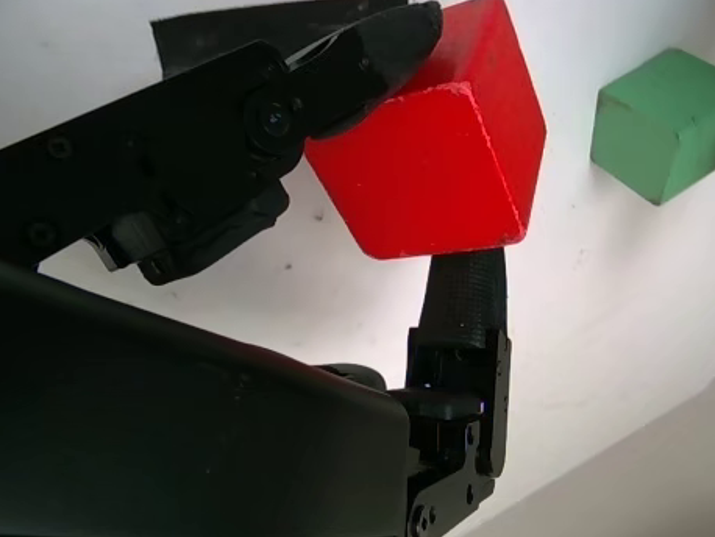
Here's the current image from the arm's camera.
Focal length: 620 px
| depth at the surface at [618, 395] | 663mm |
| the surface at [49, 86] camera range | 160mm |
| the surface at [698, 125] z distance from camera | 263mm |
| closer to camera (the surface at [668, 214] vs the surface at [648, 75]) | the surface at [648, 75] |
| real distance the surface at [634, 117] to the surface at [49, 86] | 241mm |
